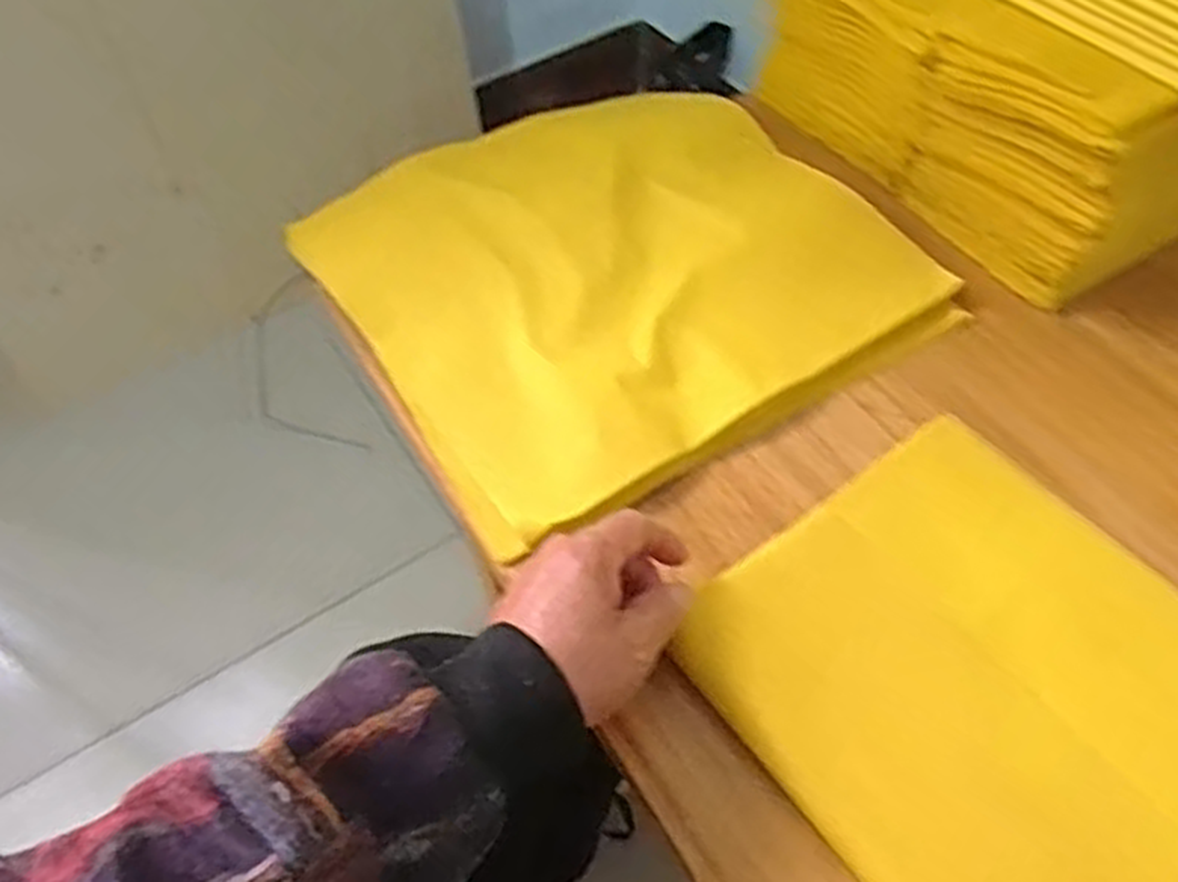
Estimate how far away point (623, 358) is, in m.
0.58
